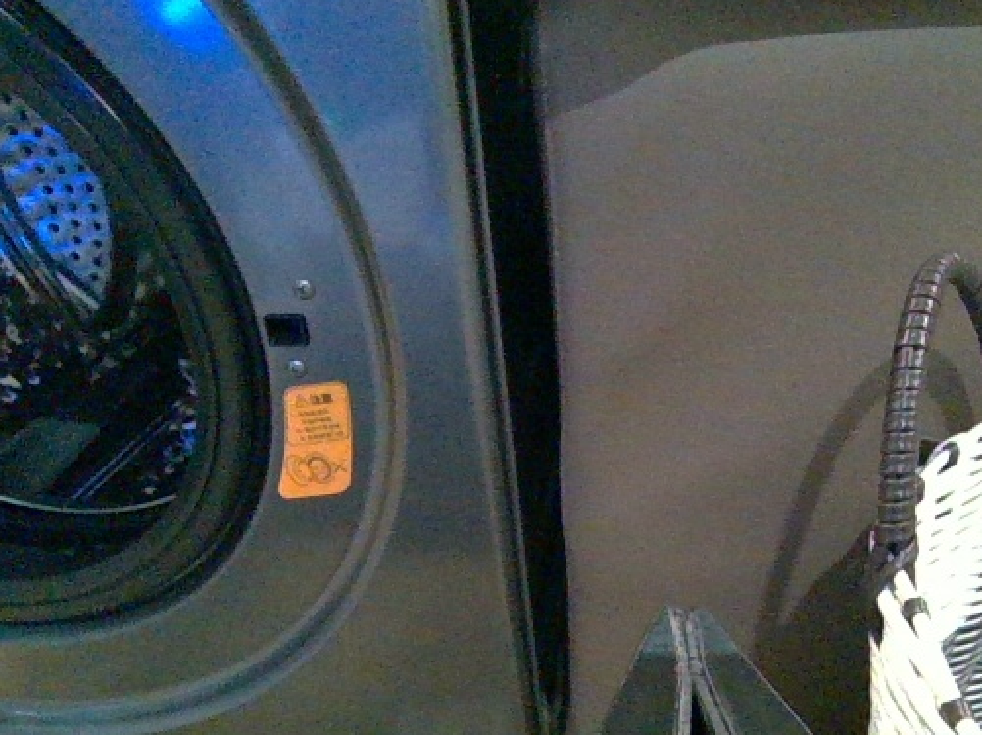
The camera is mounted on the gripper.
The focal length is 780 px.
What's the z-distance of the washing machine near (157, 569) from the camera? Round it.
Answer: Approximately 42 cm
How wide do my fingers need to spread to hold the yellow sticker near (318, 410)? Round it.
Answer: Approximately 3 cm
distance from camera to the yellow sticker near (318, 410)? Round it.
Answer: Approximately 36 cm
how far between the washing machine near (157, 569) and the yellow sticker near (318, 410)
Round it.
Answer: Approximately 15 cm
